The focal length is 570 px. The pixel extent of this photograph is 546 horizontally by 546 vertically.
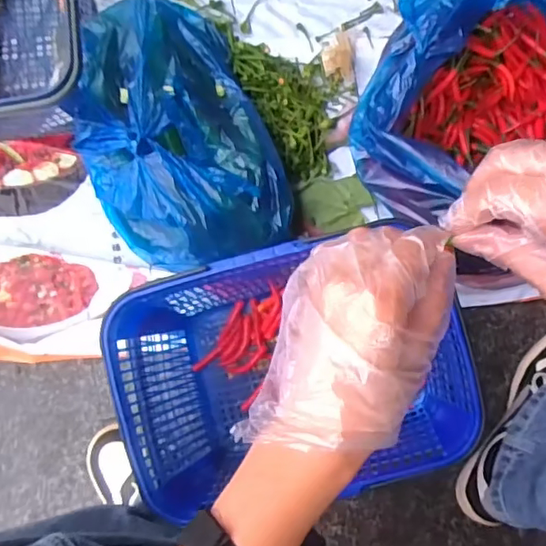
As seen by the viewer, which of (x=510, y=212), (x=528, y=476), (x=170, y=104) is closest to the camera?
(x=510, y=212)

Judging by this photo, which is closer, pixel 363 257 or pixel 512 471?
pixel 363 257

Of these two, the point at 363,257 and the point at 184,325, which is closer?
the point at 363,257

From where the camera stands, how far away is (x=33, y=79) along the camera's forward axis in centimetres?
80.5

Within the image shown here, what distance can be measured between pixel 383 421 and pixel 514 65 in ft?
2.009

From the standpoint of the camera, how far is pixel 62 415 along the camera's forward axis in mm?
745

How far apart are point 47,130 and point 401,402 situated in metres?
0.640

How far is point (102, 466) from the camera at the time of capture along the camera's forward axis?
69.7 centimetres

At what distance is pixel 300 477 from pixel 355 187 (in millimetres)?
534

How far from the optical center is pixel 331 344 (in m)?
0.301

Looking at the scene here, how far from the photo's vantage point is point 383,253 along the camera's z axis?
0.310m

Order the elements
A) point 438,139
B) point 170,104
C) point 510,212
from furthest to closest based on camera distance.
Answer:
point 438,139, point 170,104, point 510,212

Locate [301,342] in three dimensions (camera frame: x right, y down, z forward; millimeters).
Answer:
(16, 38, 313)

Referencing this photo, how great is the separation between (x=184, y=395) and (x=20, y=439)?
24.4 cm

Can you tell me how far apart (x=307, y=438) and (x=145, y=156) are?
1.451ft

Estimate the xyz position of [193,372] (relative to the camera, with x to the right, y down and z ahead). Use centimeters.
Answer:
(-9.4, 12.0, 69.3)

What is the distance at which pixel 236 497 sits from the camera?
30.2 centimetres

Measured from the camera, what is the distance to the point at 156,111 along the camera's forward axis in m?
0.657

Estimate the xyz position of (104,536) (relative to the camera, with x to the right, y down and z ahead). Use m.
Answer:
(-0.143, 0.225, 0.490)

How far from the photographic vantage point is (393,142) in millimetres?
642

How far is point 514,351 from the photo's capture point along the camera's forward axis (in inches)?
29.15

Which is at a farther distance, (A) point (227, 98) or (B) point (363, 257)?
(A) point (227, 98)
